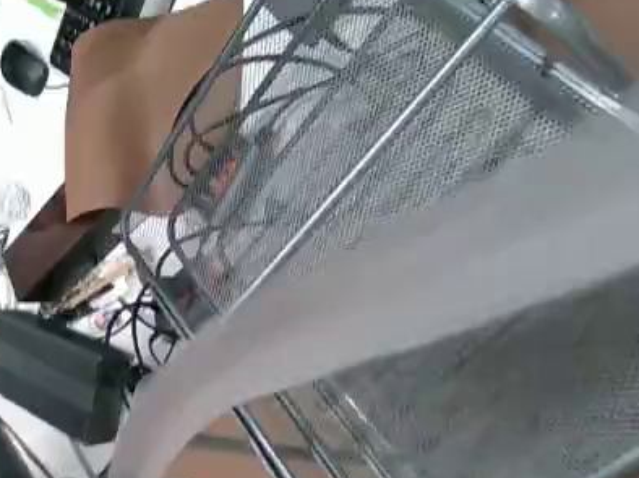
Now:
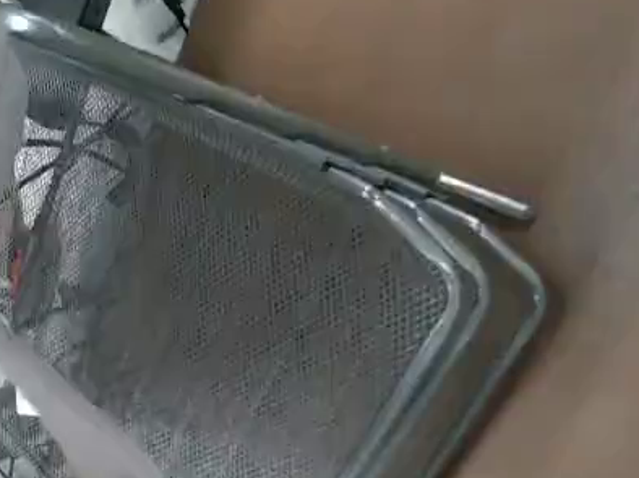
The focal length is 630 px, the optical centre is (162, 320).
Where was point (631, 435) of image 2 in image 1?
out of view
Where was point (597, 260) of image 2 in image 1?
out of view
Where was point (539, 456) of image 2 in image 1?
out of view
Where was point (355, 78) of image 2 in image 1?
out of view
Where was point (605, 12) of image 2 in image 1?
out of view
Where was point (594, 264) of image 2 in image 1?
out of view
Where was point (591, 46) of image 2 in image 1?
out of view
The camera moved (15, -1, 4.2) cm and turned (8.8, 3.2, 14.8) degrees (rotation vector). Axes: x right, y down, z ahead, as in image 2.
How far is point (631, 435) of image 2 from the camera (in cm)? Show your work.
Match in image 1: out of view, so can't triangulate
Estimated depth ~ 32.8 cm
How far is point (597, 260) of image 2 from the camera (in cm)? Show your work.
Match in image 1: out of view, so can't triangulate
Estimated depth ~ 33.3 cm
